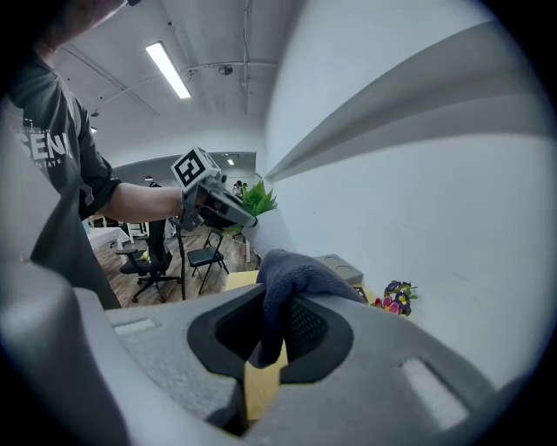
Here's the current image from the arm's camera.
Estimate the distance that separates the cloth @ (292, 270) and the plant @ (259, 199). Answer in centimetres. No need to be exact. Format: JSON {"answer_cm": 24}
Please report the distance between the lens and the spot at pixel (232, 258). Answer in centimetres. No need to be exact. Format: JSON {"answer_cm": 235}
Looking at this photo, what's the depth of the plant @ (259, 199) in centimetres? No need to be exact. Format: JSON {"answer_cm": 30}
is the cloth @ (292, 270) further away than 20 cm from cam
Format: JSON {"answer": false}
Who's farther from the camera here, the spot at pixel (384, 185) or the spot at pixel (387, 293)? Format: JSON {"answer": "spot at pixel (384, 185)"}
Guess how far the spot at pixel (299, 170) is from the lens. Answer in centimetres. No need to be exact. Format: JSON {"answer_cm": 127}
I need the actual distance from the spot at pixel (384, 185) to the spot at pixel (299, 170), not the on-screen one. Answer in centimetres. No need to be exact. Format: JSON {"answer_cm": 95}
